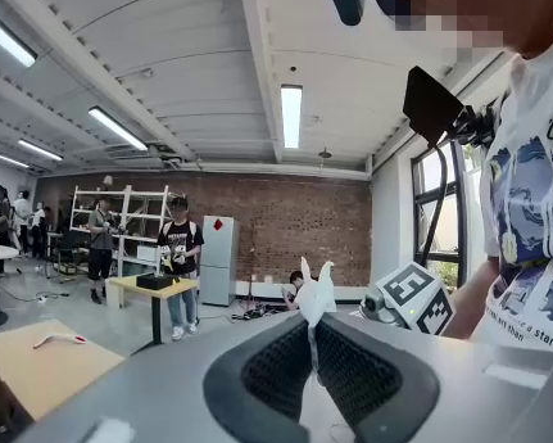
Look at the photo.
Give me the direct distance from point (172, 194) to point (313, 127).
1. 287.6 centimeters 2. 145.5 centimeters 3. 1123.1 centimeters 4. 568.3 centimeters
1
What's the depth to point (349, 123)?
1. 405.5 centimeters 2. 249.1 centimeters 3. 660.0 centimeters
2
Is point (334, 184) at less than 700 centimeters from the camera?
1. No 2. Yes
2
